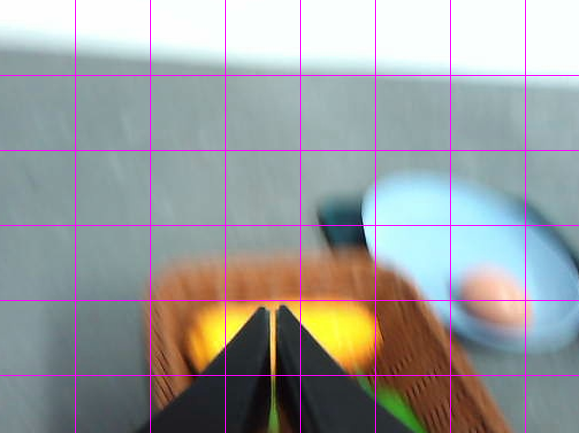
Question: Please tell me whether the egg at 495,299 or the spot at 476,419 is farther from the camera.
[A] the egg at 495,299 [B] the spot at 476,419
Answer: A

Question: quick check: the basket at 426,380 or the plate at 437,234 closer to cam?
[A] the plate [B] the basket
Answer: B

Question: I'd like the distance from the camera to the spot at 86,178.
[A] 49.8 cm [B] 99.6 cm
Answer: A

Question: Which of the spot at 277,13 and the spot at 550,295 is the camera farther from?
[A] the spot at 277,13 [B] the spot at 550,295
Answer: A

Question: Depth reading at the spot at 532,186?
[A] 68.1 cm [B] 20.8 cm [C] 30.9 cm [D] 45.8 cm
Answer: A

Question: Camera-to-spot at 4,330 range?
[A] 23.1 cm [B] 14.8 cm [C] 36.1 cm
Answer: C

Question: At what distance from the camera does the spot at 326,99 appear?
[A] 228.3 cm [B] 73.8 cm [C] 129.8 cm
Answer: B

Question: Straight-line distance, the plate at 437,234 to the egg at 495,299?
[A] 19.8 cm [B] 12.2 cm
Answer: B

